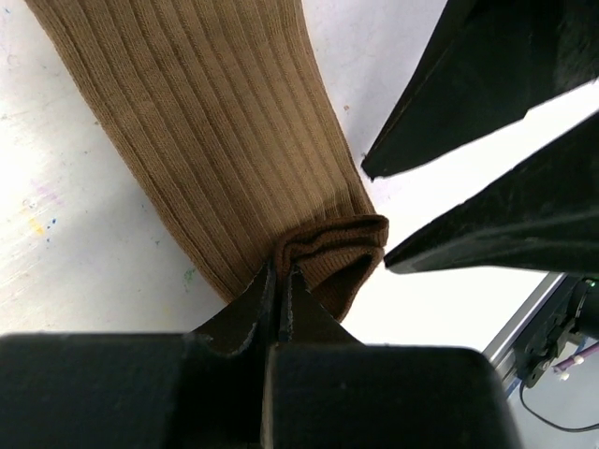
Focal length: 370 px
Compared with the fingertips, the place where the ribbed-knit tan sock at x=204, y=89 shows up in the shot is higher.
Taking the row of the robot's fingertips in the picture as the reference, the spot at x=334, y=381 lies below it.
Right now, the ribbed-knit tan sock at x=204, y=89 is 7.4 centimetres from the gripper tips.
